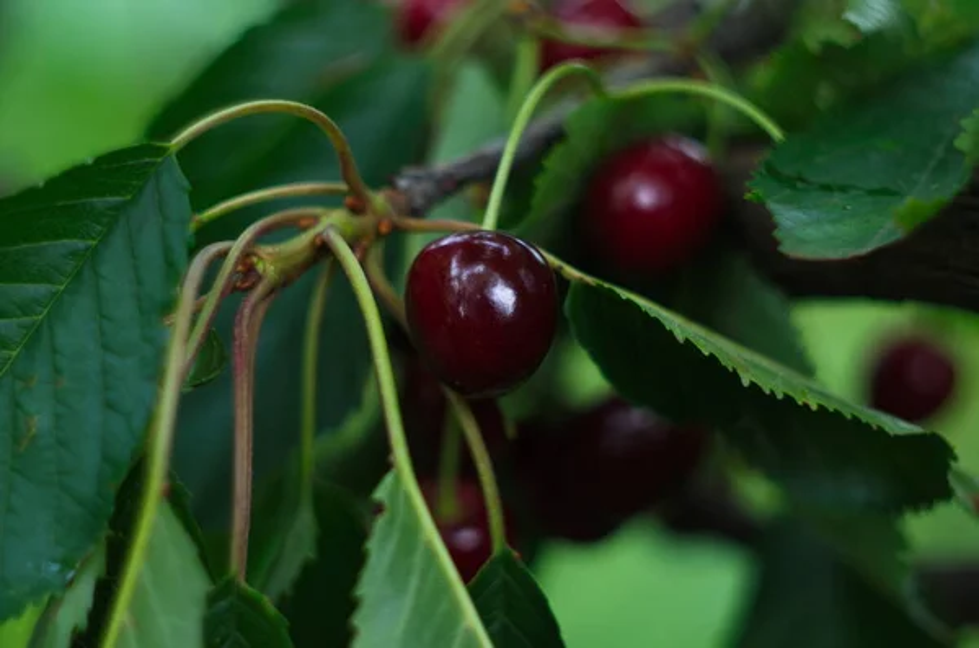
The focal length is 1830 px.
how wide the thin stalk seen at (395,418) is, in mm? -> 2 mm
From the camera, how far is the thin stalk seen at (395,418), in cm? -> 24.0 cm
